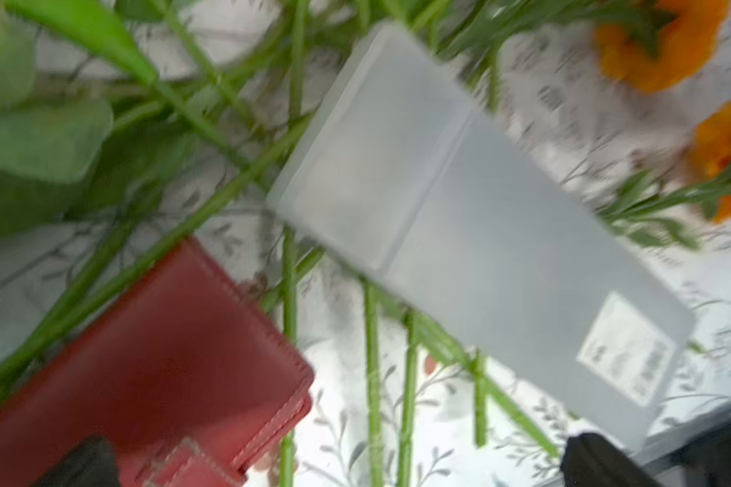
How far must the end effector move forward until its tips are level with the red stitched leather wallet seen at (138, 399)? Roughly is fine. 5 centimeters
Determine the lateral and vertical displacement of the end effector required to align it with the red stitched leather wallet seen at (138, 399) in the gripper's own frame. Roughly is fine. 7 centimeters left; 4 centimeters down
